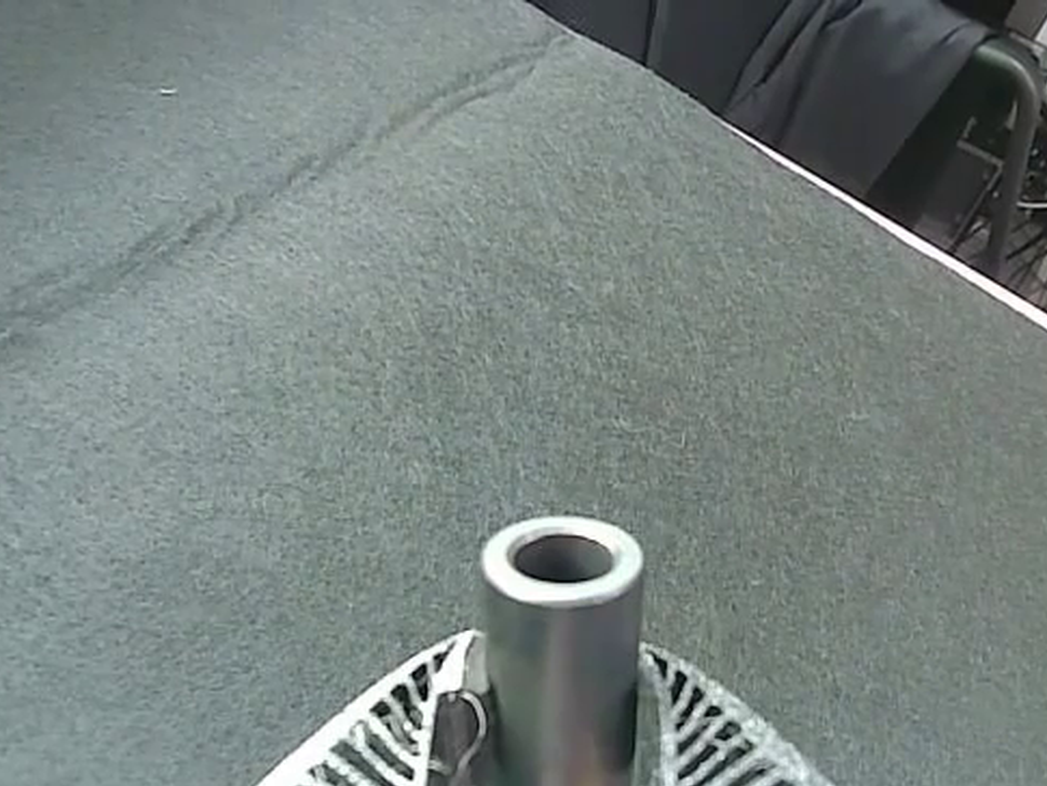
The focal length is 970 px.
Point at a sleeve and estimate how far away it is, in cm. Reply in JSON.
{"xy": [562, 724], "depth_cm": 11.0}
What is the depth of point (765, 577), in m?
0.271
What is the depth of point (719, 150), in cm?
40.4
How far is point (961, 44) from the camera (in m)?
0.923
